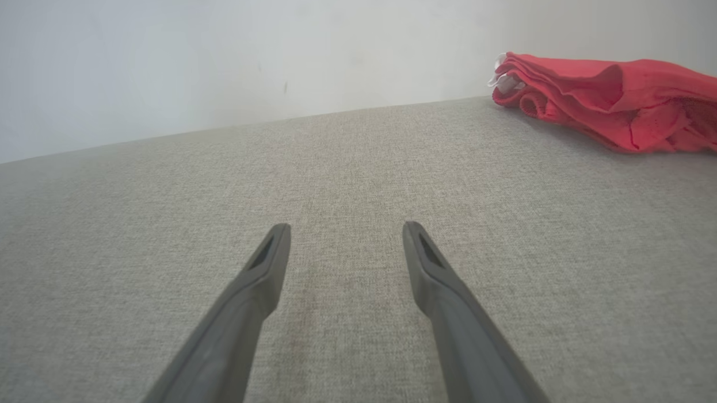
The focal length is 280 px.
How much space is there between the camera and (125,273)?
5.74 inches

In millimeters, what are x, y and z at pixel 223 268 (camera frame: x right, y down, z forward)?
(-70, 35, 142)

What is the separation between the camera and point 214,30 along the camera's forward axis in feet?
1.417

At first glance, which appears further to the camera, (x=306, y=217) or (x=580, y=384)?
(x=306, y=217)

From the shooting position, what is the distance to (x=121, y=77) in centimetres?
46.4

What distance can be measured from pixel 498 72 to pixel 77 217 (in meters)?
0.370

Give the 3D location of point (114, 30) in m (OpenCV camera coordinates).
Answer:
(-0.376, -0.265, 0.427)

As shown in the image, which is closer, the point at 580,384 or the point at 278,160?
the point at 580,384

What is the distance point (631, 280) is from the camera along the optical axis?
0.115m

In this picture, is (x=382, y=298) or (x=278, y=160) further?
(x=278, y=160)

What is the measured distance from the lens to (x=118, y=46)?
0.439 meters

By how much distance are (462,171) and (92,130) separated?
2.178 feet

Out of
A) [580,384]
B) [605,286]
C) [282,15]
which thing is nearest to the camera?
[580,384]

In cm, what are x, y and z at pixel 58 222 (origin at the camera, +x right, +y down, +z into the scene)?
(-21.9, 1.5, 19.2)

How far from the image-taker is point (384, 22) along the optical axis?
16.81 inches

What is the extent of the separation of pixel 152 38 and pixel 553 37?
0.616 m

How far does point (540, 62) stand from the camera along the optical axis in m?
0.228

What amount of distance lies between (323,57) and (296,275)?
0.412m

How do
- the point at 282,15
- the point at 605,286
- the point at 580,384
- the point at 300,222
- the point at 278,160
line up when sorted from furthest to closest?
the point at 282,15, the point at 278,160, the point at 300,222, the point at 605,286, the point at 580,384

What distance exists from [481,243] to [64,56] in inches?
26.63

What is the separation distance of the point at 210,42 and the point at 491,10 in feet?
1.382

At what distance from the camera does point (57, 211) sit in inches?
8.03

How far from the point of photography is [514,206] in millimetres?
157
